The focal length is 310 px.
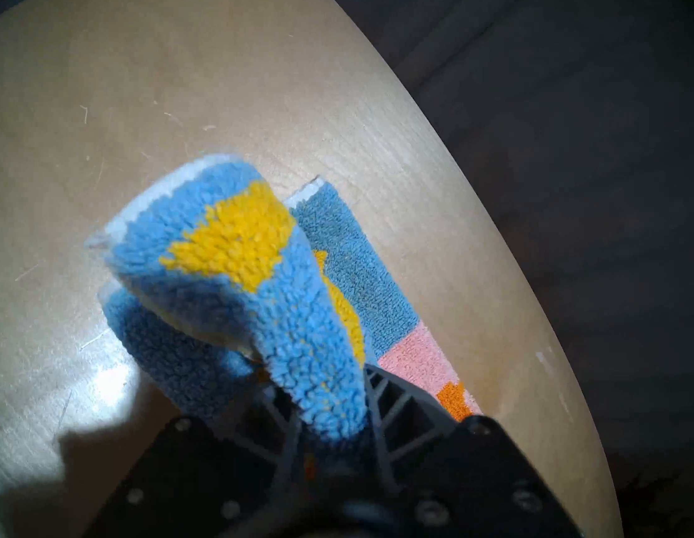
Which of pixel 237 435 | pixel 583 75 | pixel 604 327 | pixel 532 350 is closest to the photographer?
pixel 237 435

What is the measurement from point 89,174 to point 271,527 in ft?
0.547

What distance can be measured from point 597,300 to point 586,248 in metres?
0.169

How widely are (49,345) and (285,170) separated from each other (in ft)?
0.501

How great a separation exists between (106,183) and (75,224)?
25mm

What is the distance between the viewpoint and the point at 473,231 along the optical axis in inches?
10.90

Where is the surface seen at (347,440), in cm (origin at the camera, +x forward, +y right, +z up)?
(8.4, 0.0, -5.0)

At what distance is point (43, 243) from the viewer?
0.112m

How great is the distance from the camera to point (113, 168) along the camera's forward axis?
0.136m

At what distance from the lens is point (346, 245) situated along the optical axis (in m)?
0.184

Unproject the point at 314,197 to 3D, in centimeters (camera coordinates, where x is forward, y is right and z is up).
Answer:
(18.7, -2.0, 4.4)

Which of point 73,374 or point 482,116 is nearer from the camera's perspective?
point 73,374

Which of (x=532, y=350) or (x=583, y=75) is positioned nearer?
(x=532, y=350)

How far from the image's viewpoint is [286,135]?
0.195 m

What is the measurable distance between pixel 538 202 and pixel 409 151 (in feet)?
2.196

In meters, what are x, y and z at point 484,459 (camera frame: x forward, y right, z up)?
(0.063, 0.031, -0.043)

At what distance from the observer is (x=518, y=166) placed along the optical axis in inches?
29.00

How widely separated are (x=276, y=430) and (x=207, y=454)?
2.0cm

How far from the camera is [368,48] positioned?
0.872 feet

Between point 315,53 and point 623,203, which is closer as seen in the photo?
point 315,53

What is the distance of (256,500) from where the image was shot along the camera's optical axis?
0.054 metres

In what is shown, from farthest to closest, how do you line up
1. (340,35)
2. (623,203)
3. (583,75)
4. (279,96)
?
(623,203) > (583,75) > (340,35) > (279,96)

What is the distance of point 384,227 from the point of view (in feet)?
0.721
